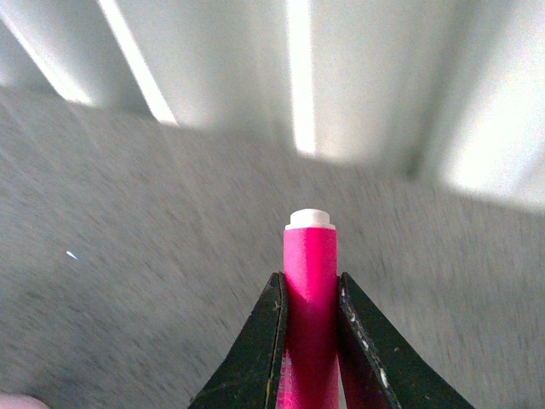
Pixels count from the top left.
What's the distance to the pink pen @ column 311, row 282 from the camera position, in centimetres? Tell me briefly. The camera sees the pink pen @ column 311, row 282 at a depth of 9.0 centimetres.
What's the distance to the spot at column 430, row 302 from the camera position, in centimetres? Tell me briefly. The camera sees the spot at column 430, row 302 at a depth of 21.9 centimetres.
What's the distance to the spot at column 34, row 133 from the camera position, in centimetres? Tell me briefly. The camera sees the spot at column 34, row 133 at a depth of 39.8 centimetres.
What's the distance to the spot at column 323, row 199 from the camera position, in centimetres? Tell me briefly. The camera sees the spot at column 323, row 199 at a depth of 28.0 centimetres.
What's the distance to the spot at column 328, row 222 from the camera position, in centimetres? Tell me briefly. The camera sees the spot at column 328, row 222 at a depth of 10.1 centimetres.
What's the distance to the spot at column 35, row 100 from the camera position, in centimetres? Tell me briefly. The camera sees the spot at column 35, row 100 at a depth of 43.8 centimetres.
